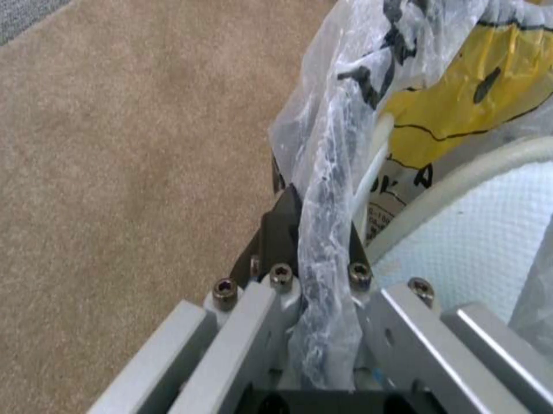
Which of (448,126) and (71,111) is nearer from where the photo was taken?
(448,126)

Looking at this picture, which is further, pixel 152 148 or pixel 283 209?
pixel 152 148

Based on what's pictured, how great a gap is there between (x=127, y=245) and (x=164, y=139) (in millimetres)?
146

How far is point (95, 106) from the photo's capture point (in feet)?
1.411

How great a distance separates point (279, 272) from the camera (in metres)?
0.106

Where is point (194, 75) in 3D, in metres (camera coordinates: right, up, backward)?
(-0.152, 0.188, -0.525)

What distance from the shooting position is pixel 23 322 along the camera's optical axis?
30.2 centimetres

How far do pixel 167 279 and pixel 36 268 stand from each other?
0.473 feet

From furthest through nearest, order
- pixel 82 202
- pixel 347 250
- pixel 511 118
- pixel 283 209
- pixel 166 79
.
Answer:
pixel 166 79
pixel 82 202
pixel 511 118
pixel 283 209
pixel 347 250

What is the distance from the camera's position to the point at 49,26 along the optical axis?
45.9 cm

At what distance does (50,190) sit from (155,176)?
0.128m

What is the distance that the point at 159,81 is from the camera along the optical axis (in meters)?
0.491

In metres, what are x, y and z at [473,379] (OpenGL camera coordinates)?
(0.045, -0.029, -0.063)

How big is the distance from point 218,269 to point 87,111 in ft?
0.888

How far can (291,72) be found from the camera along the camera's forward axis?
62.6 cm

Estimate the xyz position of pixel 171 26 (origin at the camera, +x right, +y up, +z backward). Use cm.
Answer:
(-20.8, 27.4, -55.8)

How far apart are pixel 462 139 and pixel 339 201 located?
0.393 ft

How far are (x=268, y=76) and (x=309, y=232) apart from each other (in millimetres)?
533

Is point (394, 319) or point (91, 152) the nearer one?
point (394, 319)

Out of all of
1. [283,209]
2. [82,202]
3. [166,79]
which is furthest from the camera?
[166,79]

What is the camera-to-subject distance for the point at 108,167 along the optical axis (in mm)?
401

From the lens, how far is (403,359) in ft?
0.266

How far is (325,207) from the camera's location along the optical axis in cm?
11.1
